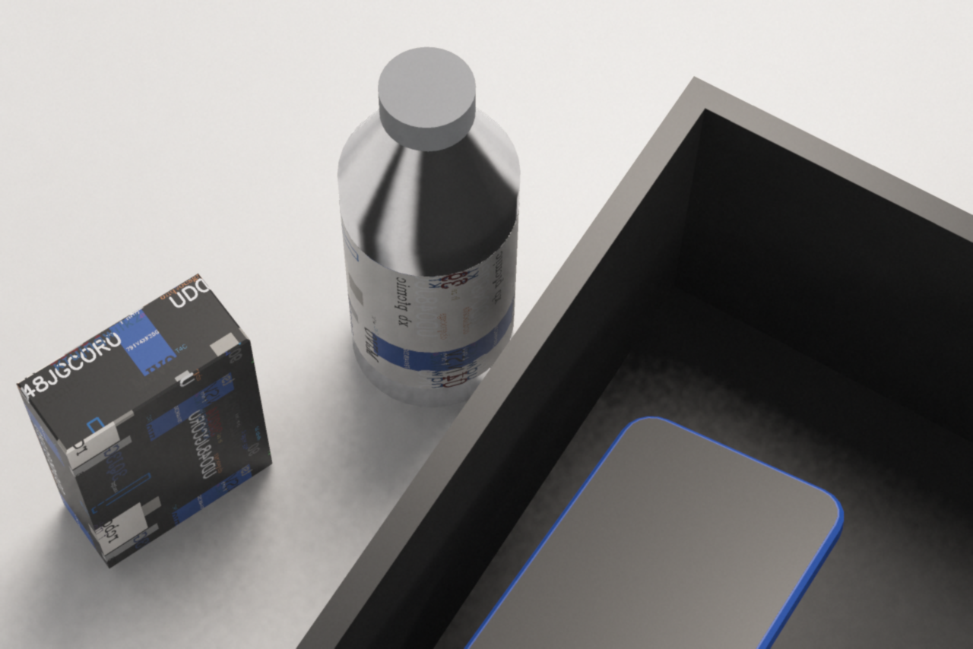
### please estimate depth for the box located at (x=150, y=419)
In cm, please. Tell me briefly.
Around 68.8 cm.

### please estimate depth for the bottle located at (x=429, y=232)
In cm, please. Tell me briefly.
Around 68.4 cm.

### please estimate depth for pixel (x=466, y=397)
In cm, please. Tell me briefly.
Around 78.4 cm.

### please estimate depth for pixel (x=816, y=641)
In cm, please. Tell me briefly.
Around 74.0 cm.

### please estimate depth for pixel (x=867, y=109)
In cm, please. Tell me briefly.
Around 85.0 cm.

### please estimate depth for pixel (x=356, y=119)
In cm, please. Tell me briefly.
Around 84.5 cm.

